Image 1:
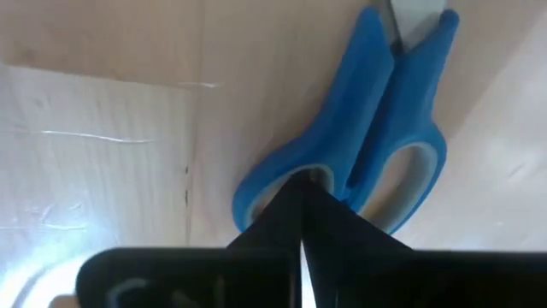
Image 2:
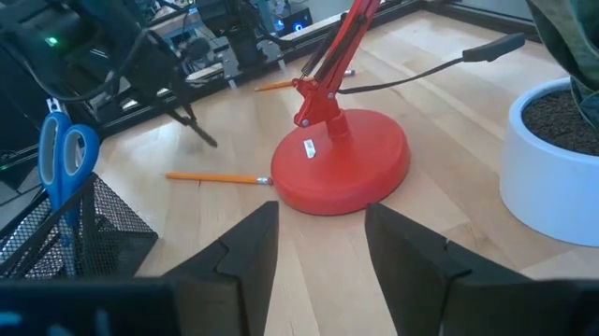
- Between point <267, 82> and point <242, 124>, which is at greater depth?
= point <267, 82>
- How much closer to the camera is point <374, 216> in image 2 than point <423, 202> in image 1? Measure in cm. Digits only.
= 2.7
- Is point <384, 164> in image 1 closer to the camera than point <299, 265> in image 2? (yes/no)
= Yes
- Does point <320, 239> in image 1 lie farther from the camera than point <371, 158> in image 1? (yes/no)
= No
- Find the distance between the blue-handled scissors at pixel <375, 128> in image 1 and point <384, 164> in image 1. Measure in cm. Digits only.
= 1.7
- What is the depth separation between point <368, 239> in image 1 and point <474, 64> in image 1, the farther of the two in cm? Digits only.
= 2.1
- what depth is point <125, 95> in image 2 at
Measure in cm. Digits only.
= 40.9
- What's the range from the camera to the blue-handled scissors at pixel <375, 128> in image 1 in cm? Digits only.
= 9.9
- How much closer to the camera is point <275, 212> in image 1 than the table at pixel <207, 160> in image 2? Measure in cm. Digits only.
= 35.4
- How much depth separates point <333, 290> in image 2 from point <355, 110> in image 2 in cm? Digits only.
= 13.1
